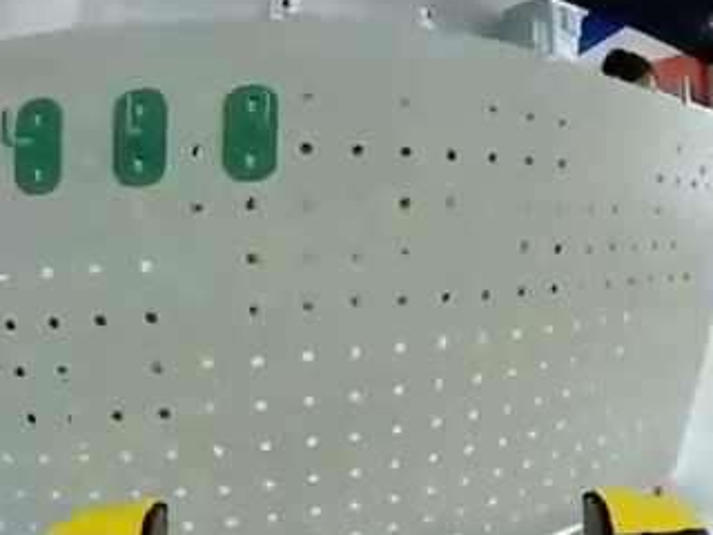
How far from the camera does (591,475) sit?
0.330 metres

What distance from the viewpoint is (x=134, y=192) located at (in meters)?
0.198

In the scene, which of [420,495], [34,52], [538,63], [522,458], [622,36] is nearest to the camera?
[34,52]

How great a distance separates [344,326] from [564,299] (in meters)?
0.146

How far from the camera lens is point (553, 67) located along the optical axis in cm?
24.9

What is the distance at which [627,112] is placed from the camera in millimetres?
272

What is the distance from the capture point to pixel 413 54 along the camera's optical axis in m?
0.223

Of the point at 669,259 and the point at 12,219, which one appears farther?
the point at 669,259

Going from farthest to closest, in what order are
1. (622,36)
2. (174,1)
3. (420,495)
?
(622,36)
(174,1)
(420,495)

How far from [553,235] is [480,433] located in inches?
5.23

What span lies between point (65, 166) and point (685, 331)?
0.457m

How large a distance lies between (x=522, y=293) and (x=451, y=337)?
0.174 feet

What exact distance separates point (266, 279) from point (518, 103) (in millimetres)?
169

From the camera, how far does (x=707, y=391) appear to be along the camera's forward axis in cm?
58.1

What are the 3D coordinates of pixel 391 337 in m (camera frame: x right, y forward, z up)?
(0.018, 0.249, -0.037)

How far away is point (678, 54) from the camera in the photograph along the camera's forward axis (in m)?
3.500

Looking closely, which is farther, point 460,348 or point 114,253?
point 460,348

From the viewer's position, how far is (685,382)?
1.150 feet

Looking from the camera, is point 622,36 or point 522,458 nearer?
point 522,458

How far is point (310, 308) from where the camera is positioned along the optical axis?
233mm

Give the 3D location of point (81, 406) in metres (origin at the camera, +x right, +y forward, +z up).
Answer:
(-0.143, 0.206, -0.070)

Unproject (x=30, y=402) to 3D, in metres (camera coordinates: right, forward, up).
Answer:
(-0.172, 0.197, -0.069)

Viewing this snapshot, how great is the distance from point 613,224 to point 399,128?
0.166 meters
